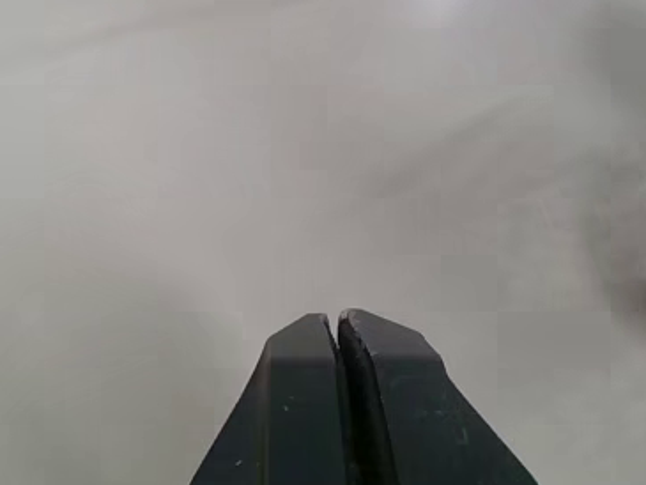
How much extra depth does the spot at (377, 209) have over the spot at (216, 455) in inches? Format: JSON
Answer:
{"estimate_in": 7.2}
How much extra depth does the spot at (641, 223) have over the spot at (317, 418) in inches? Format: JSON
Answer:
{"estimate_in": 9.4}
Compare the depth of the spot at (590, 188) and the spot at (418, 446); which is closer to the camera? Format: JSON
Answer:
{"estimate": "spot at (418, 446)"}
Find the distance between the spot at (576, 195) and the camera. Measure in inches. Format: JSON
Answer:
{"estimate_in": 11.9}
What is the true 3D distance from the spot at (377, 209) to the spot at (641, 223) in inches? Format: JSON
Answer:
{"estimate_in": 5.1}
